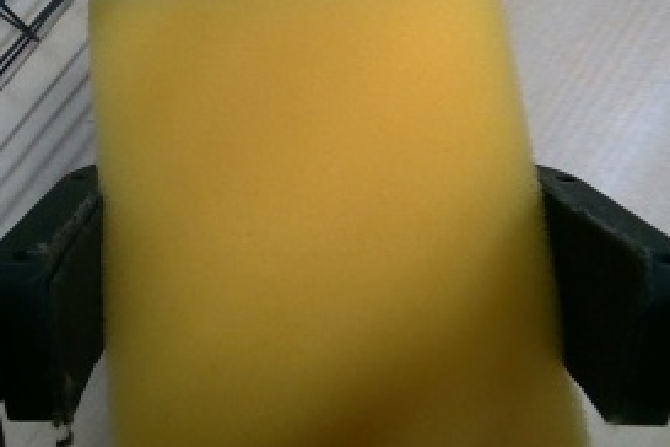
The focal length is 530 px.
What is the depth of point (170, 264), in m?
0.082
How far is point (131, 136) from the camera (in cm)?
8.7
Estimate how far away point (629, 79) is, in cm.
12.2
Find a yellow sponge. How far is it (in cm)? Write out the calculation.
Location: (330, 308)
Opposite edges: (103, 232), (539, 201)
Apparent span = sqrt((539 - 103)**2 + (232 - 201)**2) = 437 px
Actual span ~ 7.0 cm
Distance from the camera = focal length * actual span / apparent span = 530 * 7.0 / 437 = 8.5 cm
